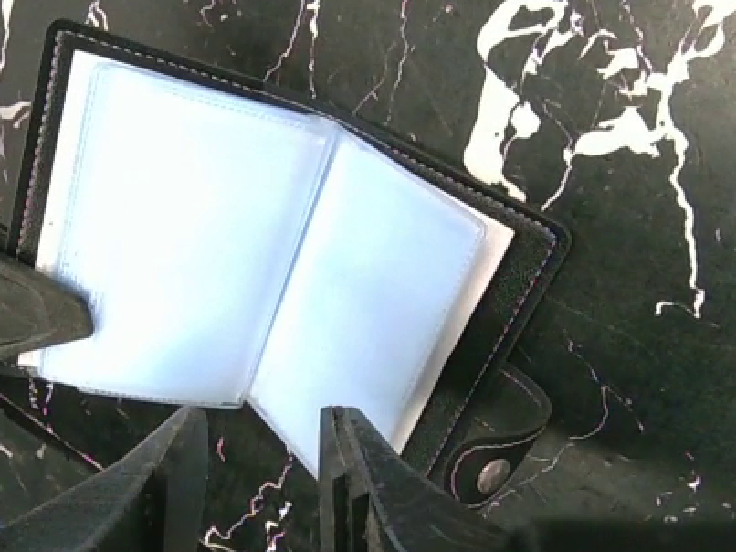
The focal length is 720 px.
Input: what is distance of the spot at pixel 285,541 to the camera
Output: 0.252 meters.
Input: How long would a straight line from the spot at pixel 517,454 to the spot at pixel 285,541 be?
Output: 0.097 meters.
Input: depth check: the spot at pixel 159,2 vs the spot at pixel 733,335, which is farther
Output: The spot at pixel 159,2.
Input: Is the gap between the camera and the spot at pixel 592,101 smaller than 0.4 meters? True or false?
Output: True.
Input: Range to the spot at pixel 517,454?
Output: 0.204 meters.
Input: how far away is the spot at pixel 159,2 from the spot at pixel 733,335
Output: 0.196 meters.
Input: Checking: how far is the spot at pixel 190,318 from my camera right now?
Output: 0.210 meters.
